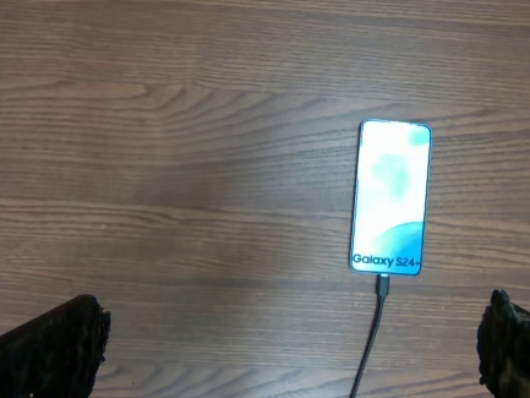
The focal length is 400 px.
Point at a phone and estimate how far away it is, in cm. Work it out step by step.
Position in the image: (393, 151)
Edge pixels: (385, 274), (396, 121)
Span in the image = √((396 - 385)² + (274 - 121)²) = 153 px
True span ≈ 15.8 cm
Distance = focal length · true span / span in the image = 400 · 15.8 / 153 = 41.3 cm
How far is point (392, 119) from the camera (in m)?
0.423
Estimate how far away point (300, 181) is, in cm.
41.4
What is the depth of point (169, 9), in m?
0.409
